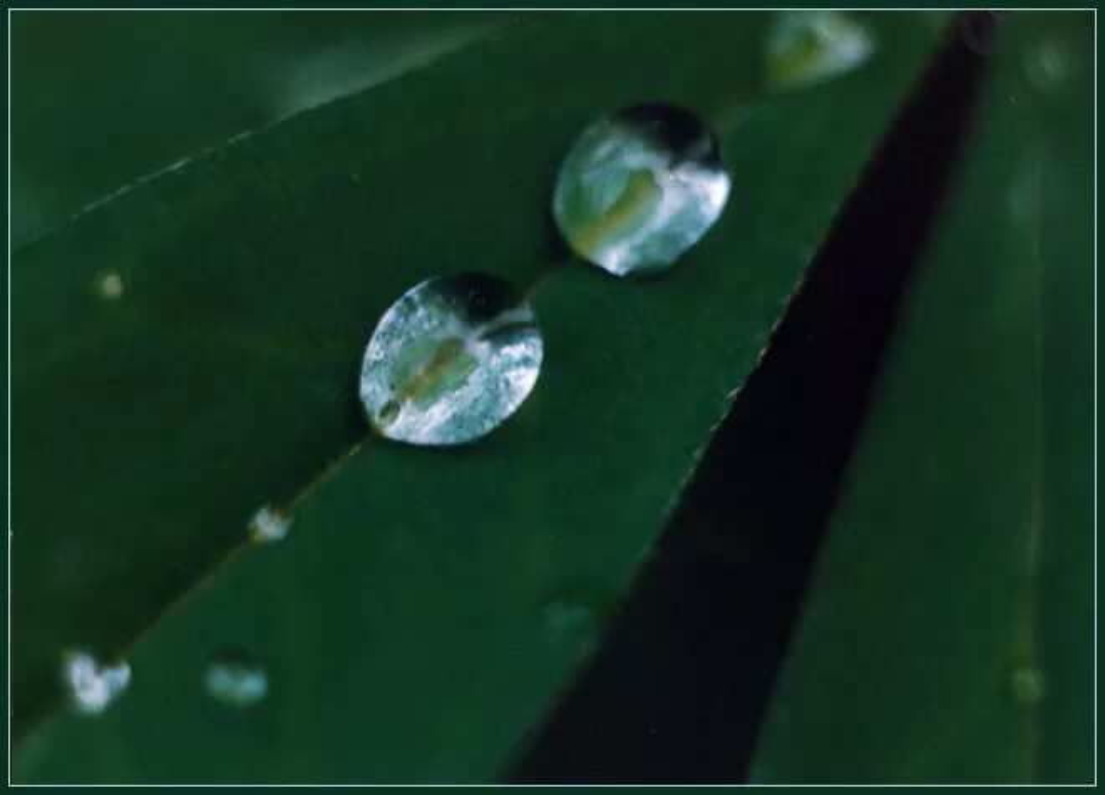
In the actual world, pixel (141, 210) is how far from pixel (464, 385) in inches?
0.3 in

In the actual world, pixel (1023, 308) is how far from the green leaf at pixel (273, 402) in inches?
0.6 in

In the actual world, pixel (916, 200) is how far from the tiny water bead at pixel (451, 360) in inches?
0.4 in

From where this photo was taken, how far away is the green leaf at pixel (273, 402) in inches?
1.4 in

Guess how far the tiny water bead at pixel (451, 360) is from the lens. I need it in inches.
1.5 in

